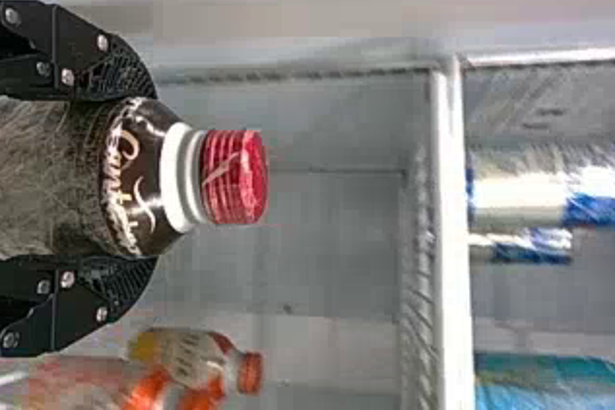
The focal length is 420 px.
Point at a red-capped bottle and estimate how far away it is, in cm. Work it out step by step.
Location: (74, 177)
Edge pixels: (103, 103), (103, 251)
Apparent span = 251 - 103 = 148 px
Real span ~ 5.2 cm
Distance from the camera = focal length * real span / apparent span = 420 * 5.2 / 148 = 14.8 cm
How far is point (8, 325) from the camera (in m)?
0.107
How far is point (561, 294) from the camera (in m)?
0.503
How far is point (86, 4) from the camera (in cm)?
22.7
